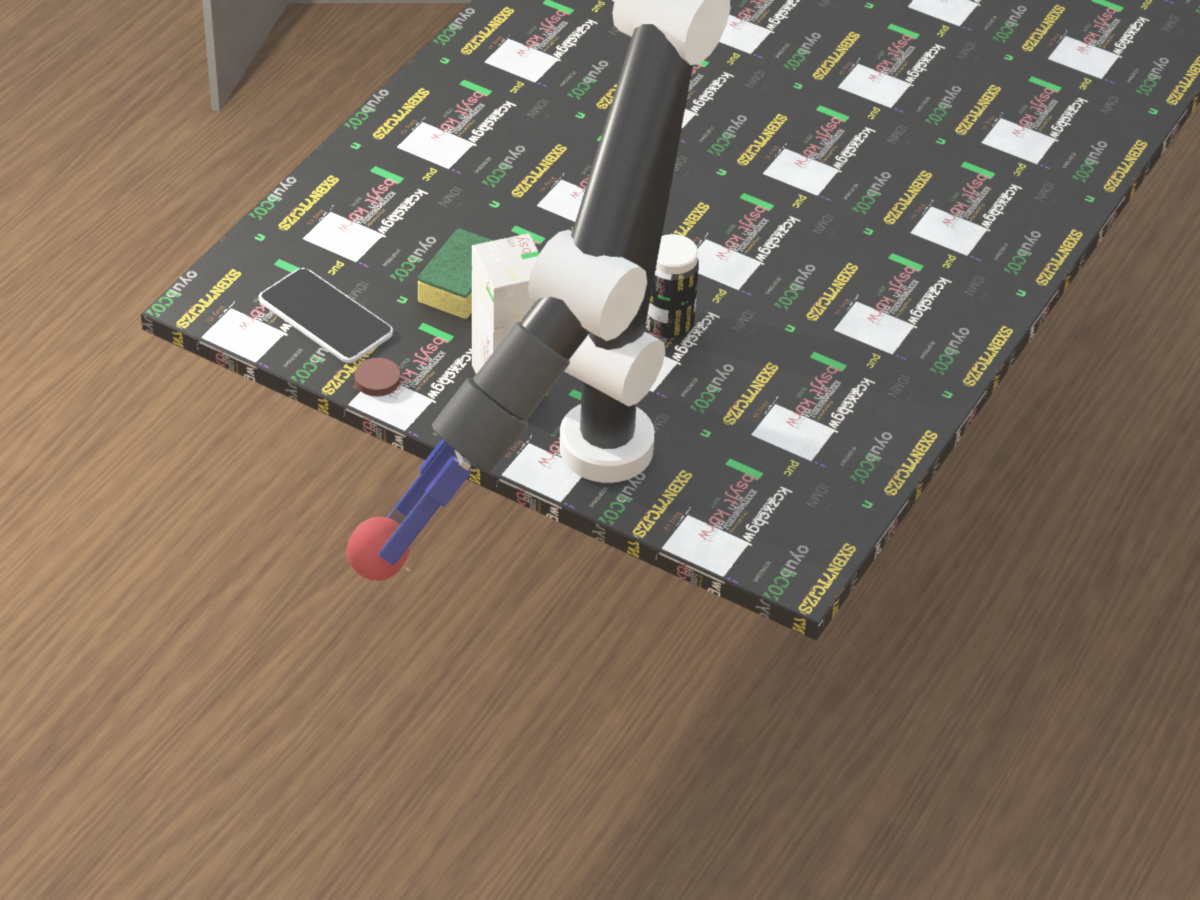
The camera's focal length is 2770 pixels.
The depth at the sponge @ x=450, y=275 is 3.28 m.
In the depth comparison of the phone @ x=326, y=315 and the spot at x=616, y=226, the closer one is the spot at x=616, y=226.
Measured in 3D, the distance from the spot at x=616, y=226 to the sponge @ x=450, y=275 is 0.58 m.
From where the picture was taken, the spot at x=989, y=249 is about 3.41 m away.
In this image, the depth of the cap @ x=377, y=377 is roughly 3.20 m.
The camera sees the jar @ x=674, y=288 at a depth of 3.22 m.
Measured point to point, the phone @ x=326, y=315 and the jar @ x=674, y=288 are 0.42 m apart.
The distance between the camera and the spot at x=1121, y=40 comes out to 3.72 m.
